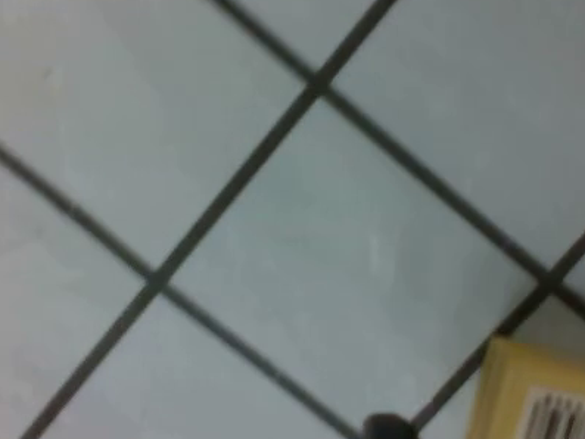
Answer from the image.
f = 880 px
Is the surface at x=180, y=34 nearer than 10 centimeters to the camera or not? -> nope
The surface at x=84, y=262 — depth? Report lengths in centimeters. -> It's about 34.1 centimeters away.
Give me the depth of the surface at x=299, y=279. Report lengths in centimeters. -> Looks like 34.0 centimeters.
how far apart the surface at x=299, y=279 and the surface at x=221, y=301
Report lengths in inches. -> It's about 1.2 inches.
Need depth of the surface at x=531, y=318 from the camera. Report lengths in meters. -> That's 0.336 meters.
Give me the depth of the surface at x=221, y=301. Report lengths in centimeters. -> The surface at x=221, y=301 sits about 34.2 centimeters away.
